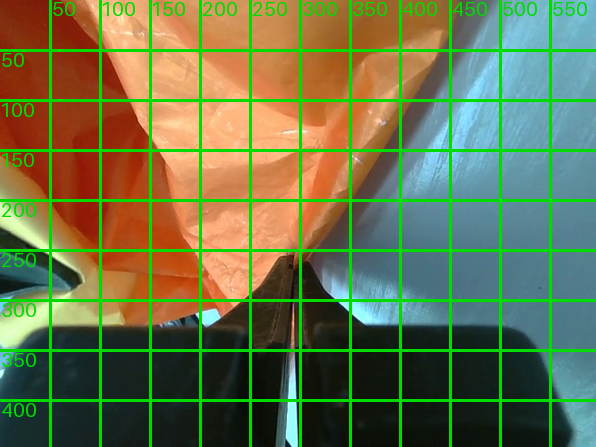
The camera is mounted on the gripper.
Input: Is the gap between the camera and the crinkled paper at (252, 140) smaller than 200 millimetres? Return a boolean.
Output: true
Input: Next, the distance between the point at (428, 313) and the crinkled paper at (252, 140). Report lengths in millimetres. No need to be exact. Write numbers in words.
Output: eighty-two millimetres
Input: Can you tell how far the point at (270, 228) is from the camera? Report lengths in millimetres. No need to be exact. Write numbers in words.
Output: one hundred forty-nine millimetres
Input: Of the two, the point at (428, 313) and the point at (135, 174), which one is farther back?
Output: the point at (135, 174)
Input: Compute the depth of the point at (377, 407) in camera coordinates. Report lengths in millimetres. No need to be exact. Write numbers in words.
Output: thirty millimetres
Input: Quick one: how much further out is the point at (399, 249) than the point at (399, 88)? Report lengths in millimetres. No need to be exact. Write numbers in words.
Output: twenty-seven millimetres
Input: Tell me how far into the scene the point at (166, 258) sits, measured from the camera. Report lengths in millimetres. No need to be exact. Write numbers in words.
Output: two hundred ten millimetres
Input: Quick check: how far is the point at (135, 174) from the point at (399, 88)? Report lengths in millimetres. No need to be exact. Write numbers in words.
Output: one hundred sixty-six millimetres
